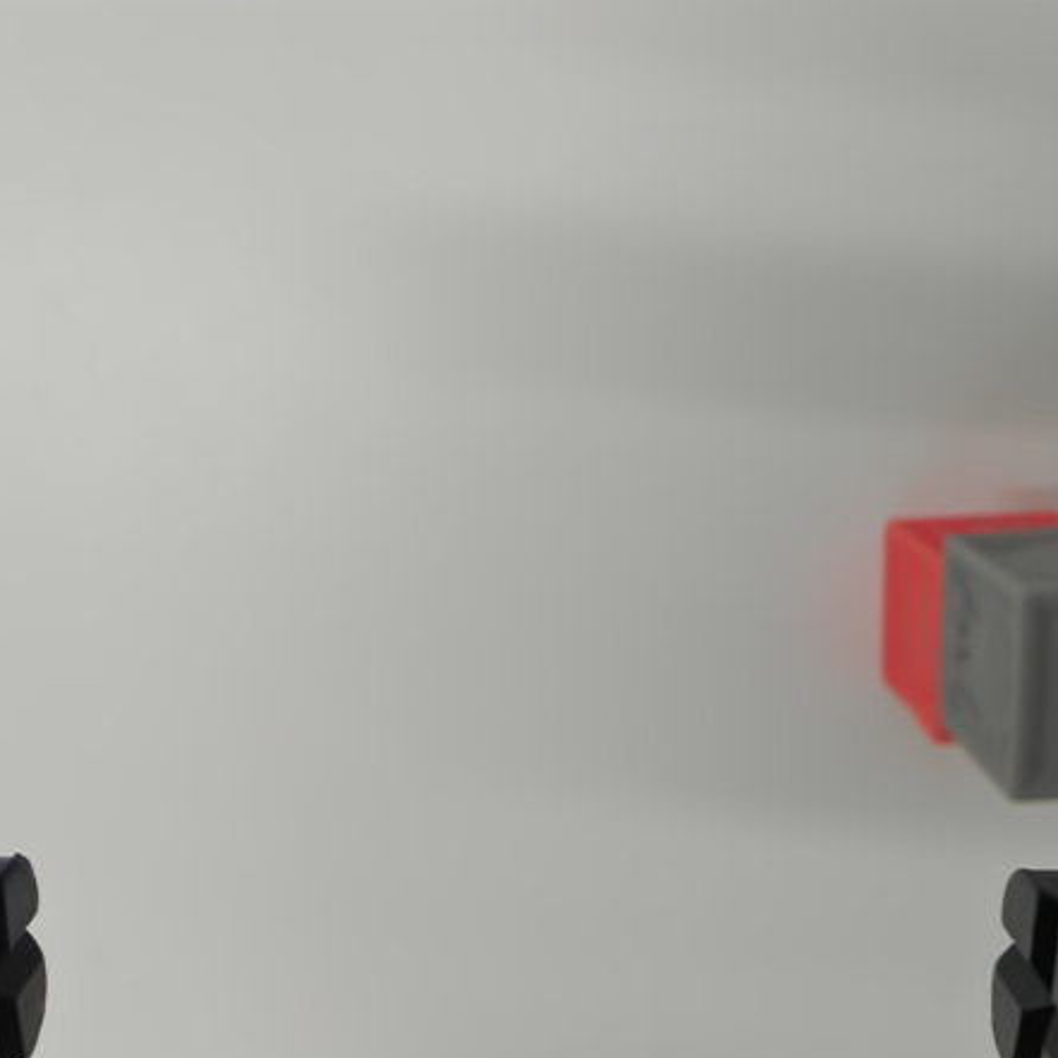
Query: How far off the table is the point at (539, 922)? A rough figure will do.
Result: 0 millimetres
